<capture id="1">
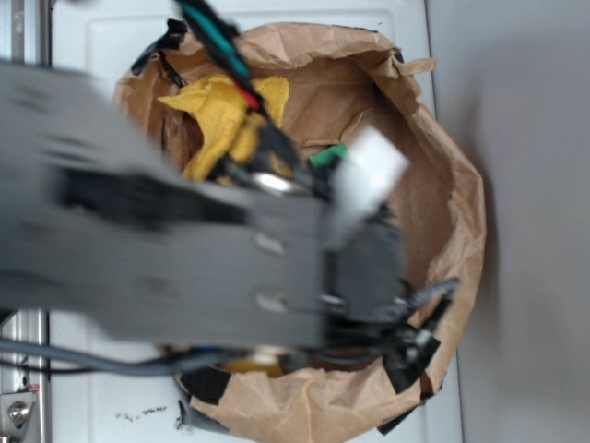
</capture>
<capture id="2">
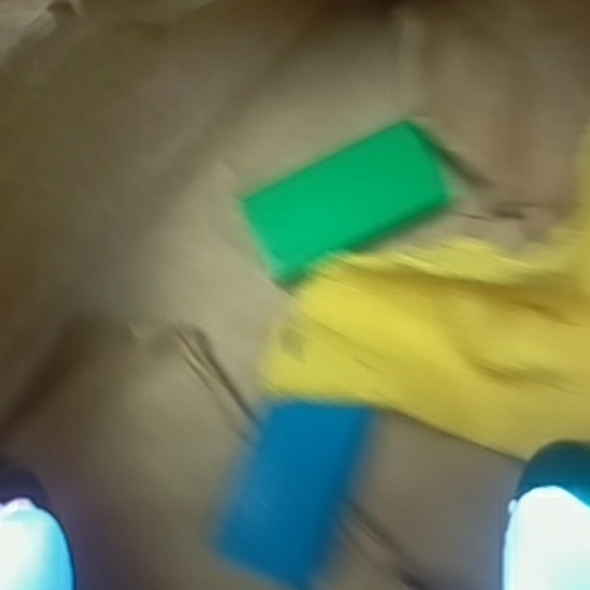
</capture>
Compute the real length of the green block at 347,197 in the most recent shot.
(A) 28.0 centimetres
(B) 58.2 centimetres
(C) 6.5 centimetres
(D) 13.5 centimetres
C
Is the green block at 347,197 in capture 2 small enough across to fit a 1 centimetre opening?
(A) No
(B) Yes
A
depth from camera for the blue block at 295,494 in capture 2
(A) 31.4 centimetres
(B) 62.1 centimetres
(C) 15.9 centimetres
C
